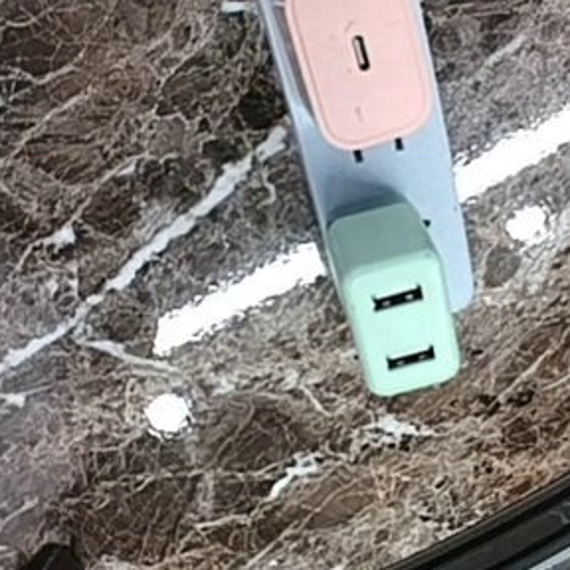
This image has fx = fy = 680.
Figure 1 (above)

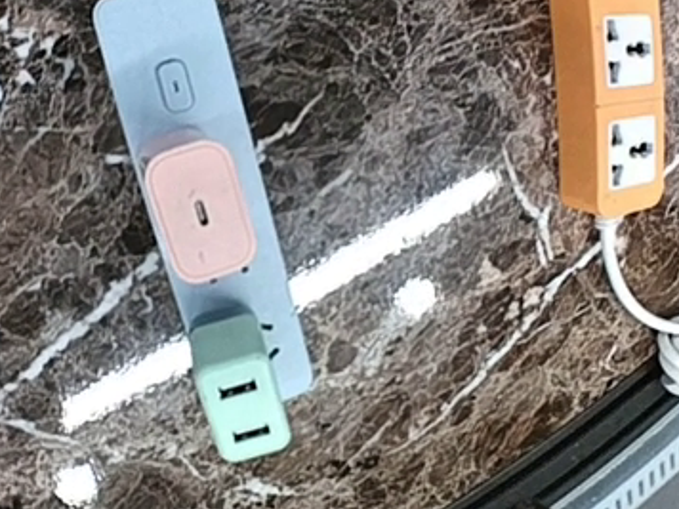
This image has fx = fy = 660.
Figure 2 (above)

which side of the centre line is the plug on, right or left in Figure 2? left
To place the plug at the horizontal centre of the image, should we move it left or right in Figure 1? left
